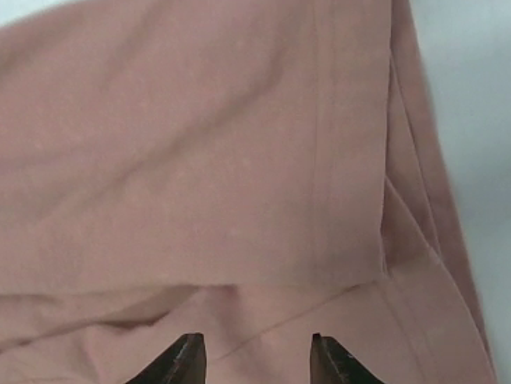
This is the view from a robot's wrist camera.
Looking down the gripper's axis, how far ahead of the tips is the hem at 352,189?
[A] 7.6 cm
[B] 3.7 cm
Answer:
A
Check whether the end effector's approach axis comes within 5 cm of the hem at 352,189.
[A] Yes
[B] No
Answer:
A
